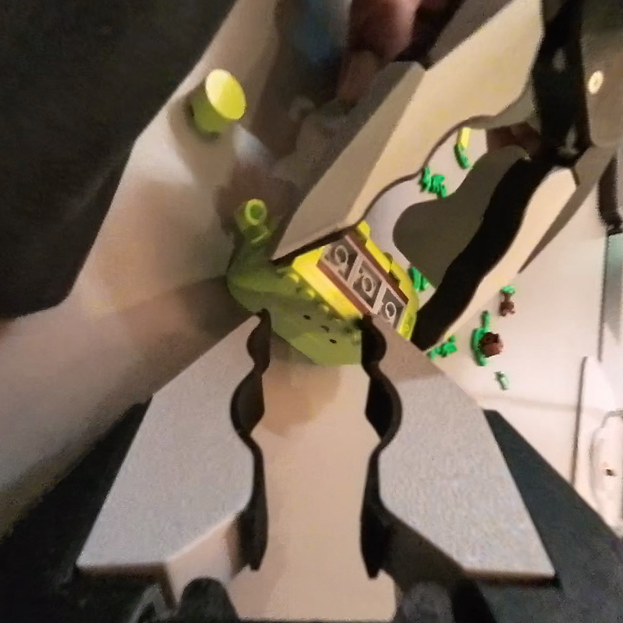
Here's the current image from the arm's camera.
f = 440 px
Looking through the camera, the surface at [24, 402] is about 11.5 centimetres away.
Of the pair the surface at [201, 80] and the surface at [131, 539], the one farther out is the surface at [201, 80].
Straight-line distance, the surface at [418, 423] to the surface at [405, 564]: 2.8 centimetres.
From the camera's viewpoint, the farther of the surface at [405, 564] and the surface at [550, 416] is the surface at [550, 416].
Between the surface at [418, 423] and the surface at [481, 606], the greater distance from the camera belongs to the surface at [418, 423].
